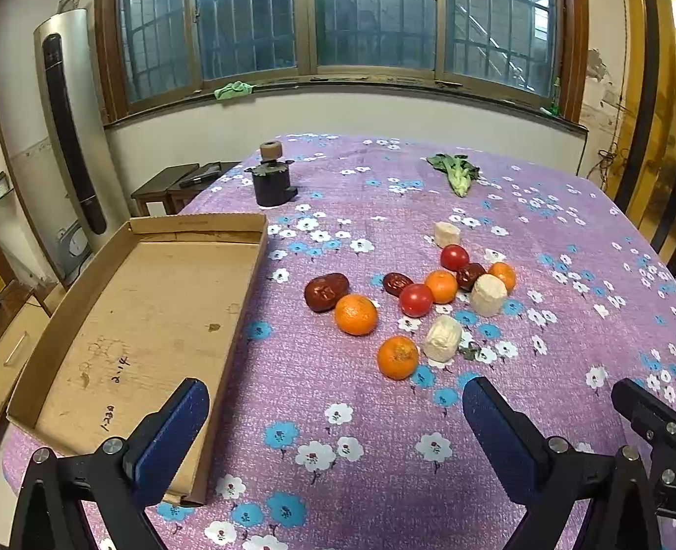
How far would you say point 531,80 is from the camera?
108.3 centimetres

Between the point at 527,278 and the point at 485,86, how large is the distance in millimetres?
1301

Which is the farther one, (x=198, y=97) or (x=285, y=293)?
(x=198, y=97)

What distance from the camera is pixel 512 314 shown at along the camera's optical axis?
0.266 meters

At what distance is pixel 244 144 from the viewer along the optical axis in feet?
4.695

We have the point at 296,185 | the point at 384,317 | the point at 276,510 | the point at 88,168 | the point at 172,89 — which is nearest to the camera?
the point at 276,510

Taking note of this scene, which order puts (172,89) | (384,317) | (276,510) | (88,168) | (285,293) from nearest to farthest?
1. (276,510)
2. (384,317)
3. (285,293)
4. (88,168)
5. (172,89)

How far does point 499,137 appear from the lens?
3.813ft

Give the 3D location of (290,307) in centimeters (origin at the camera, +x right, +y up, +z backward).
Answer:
(-4.5, -3.0, -28.2)

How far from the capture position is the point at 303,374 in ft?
0.742

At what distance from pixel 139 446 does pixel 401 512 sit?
0.160m

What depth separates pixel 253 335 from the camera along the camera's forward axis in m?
0.257

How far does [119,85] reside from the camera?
50.72 inches

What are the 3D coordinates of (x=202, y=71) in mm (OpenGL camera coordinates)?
(-757, 1165, -1310)

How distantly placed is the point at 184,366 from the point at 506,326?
29.3 cm

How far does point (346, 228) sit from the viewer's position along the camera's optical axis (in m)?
0.385

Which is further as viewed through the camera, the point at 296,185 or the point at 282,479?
the point at 296,185

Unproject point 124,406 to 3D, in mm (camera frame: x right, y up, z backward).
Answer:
(-173, -103, -183)

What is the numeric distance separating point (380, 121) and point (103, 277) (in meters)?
1.293

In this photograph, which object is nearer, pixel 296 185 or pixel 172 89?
pixel 296 185

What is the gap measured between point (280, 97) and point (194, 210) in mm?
1110

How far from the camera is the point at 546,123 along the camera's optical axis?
1.041m

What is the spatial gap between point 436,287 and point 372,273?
0.237ft
